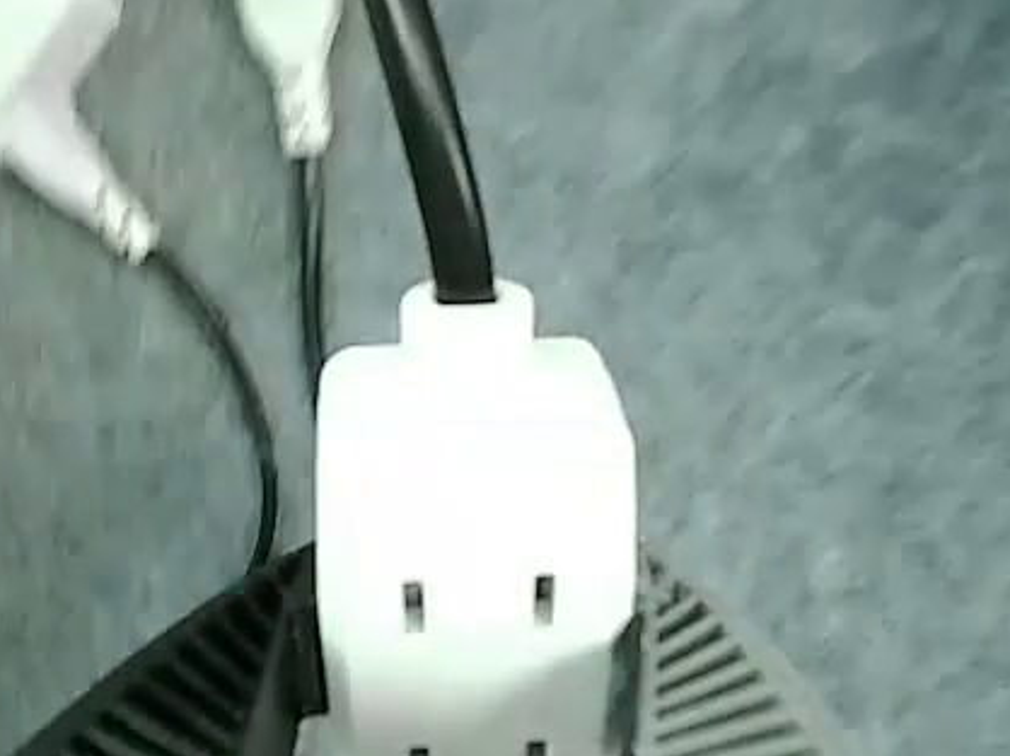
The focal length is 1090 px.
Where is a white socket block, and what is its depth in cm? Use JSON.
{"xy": [472, 481], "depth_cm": 10.6}
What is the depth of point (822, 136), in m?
0.212
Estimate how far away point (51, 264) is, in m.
0.257
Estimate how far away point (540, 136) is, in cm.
22.4
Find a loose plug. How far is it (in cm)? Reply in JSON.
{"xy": [283, 20], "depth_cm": 22.1}
